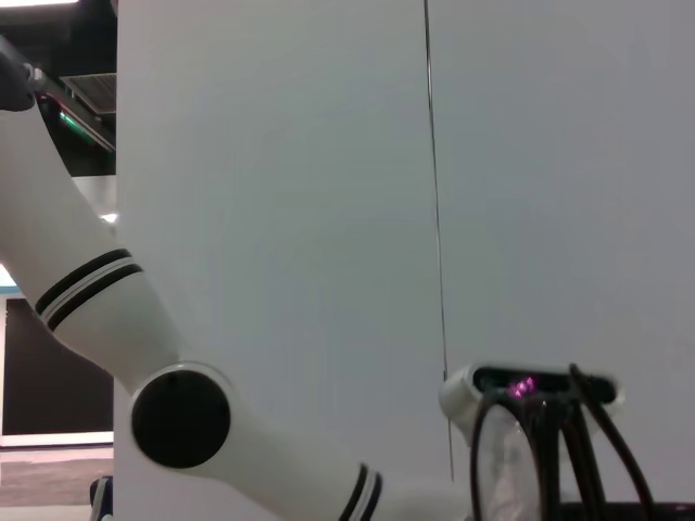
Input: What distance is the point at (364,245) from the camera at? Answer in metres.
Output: 0.742 metres
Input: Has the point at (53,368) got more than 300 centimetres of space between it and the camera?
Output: yes
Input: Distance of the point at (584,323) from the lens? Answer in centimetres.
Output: 72.0 centimetres
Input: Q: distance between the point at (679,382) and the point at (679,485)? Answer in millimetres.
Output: 107 millimetres
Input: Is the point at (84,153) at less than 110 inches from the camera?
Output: no
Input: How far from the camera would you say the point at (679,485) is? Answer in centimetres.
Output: 69.6 centimetres
